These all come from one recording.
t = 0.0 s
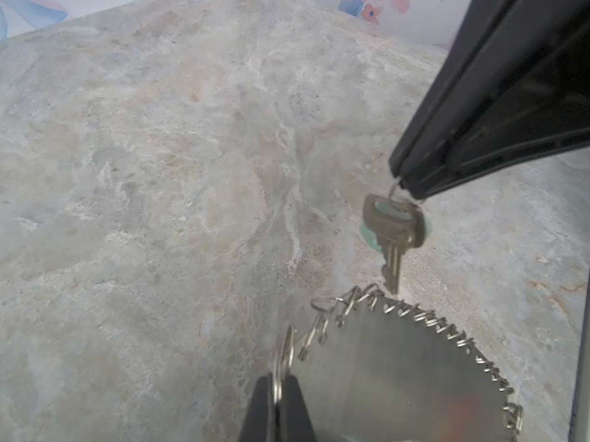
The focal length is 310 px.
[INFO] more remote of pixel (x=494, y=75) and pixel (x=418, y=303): pixel (x=418, y=303)
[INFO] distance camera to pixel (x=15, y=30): 43.6 centimetres
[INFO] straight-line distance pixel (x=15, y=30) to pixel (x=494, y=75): 63.0 centimetres
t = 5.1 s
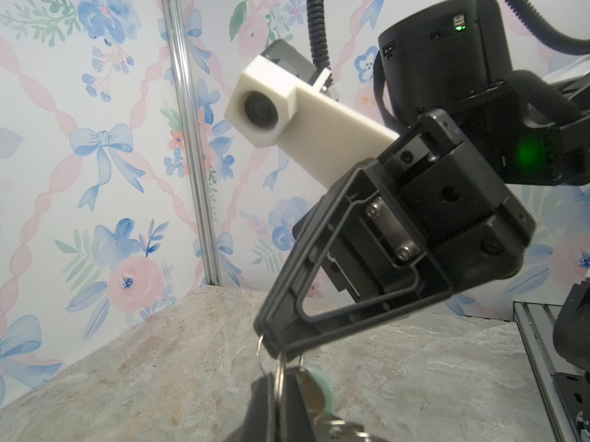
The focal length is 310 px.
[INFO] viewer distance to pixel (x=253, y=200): 81.6 centimetres
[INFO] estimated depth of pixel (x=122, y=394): 48.0 centimetres
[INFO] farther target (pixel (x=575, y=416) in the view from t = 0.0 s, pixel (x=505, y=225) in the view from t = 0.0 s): pixel (x=505, y=225) in the view from t = 0.0 s
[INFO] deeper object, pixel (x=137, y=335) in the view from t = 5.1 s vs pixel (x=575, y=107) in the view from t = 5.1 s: pixel (x=137, y=335) in the view from t = 5.1 s
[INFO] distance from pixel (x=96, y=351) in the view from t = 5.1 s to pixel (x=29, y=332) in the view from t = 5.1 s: 11.9 centimetres
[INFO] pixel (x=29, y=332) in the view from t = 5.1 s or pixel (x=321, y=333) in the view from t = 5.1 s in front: pixel (x=321, y=333) in the view from t = 5.1 s
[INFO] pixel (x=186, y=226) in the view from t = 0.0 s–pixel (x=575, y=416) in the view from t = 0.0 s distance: 29.5 centimetres
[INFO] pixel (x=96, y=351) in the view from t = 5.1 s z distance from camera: 60.2 centimetres
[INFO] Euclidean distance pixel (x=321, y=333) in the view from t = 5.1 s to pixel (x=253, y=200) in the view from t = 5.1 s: 71.7 centimetres
